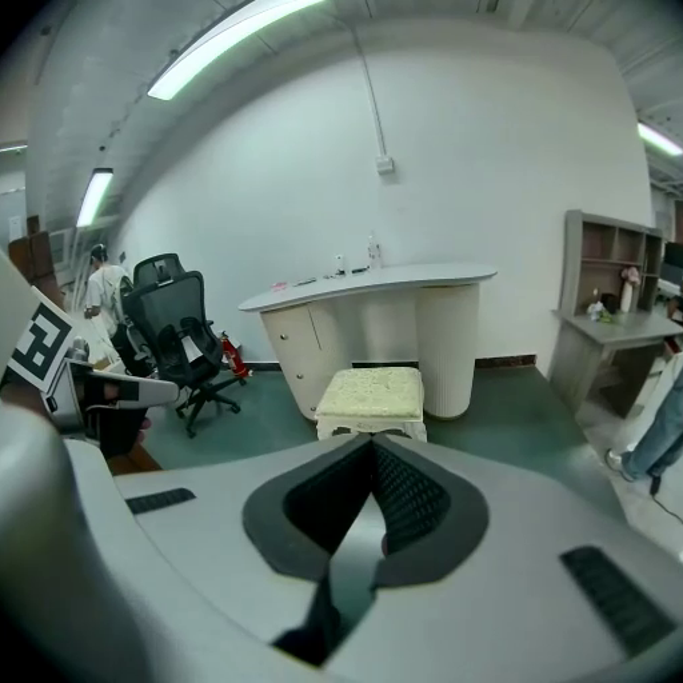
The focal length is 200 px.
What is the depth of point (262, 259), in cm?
123.1
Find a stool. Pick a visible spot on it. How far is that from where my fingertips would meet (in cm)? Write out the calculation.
Where the fingertips would meet: pixel (359, 432), depth ≈ 10.7 cm
Stool: pixel (371, 392), depth ≈ 65.1 cm
Forward = object depth - fingertip depth = 65.1 - 10.7 = 54.4 cm
Right of the fingertips ≈ 0.4 cm
Down from the fingertips ≈ 13.0 cm
Straight-line distance = √(forward² + right² + down²) = √(54.4² + 0.4² + 13.0²) = 55.9 cm
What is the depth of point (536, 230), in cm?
85.5
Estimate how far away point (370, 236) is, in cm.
104.6
